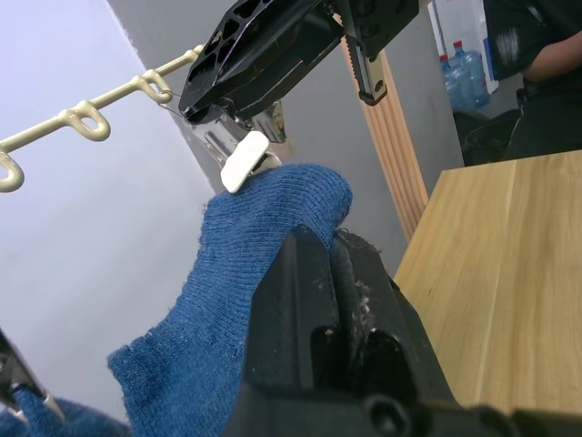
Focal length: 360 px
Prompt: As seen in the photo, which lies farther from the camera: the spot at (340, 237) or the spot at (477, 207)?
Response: The spot at (477, 207)

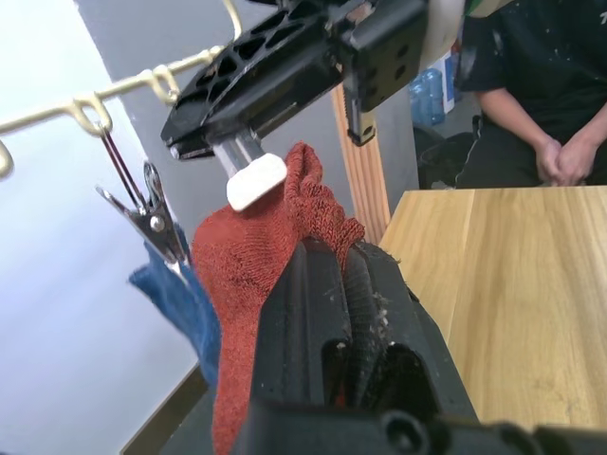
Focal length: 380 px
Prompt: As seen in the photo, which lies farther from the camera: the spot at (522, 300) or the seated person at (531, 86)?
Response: The seated person at (531, 86)

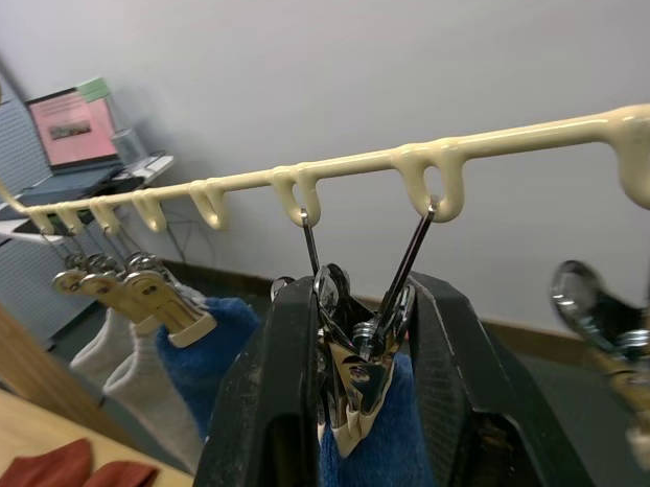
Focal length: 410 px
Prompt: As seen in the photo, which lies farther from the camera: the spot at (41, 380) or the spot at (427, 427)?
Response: The spot at (41, 380)

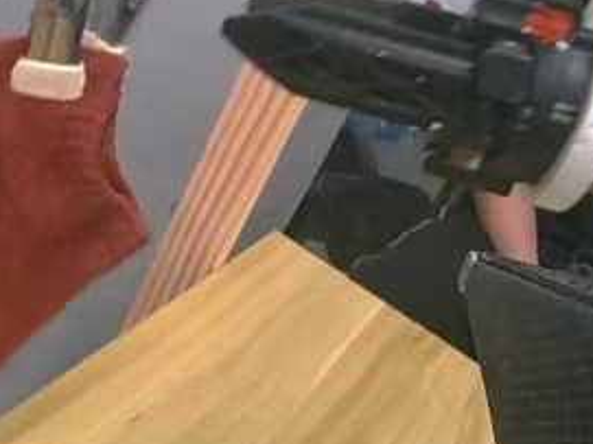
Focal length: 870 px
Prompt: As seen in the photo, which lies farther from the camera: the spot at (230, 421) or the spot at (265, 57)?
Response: The spot at (230, 421)

